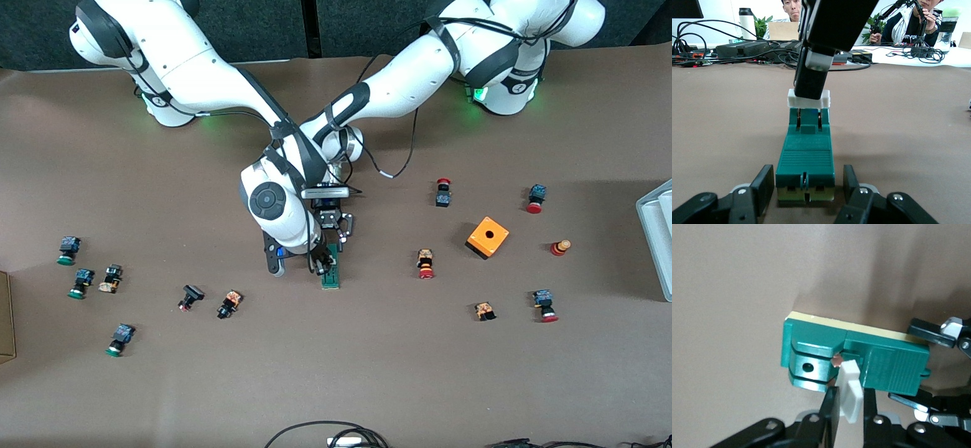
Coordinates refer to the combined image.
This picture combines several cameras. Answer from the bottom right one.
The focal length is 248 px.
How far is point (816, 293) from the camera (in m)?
0.212
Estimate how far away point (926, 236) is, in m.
0.189
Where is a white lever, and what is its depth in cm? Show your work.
Pixel: (849, 391)
Edge pixels: (845, 361), (854, 422)
Size in pixels = sqrt((854 - 845)^2 + (422 - 361)^2) = 62 px
True size ≈ 3.8 cm
Distance = focal length * true size / size in pixels = 248 * 3.8 / 62 = 15.2 cm
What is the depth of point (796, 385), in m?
0.192
